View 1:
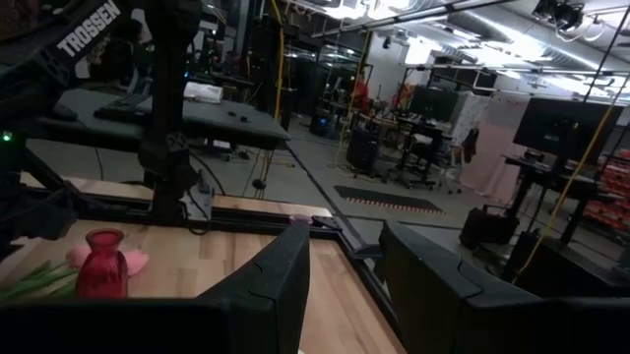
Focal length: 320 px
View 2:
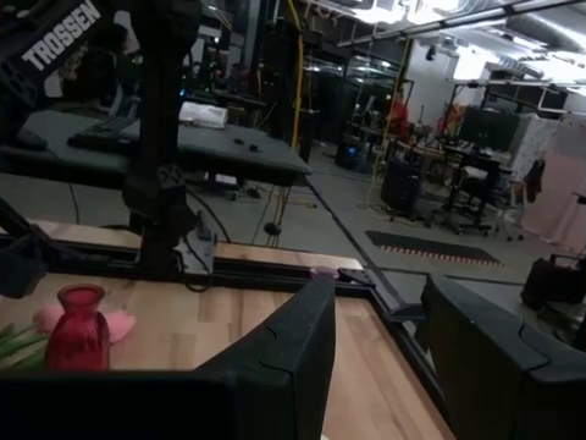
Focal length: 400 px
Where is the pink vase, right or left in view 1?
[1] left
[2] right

[1] left

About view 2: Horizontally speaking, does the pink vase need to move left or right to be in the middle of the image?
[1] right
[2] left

[1] right

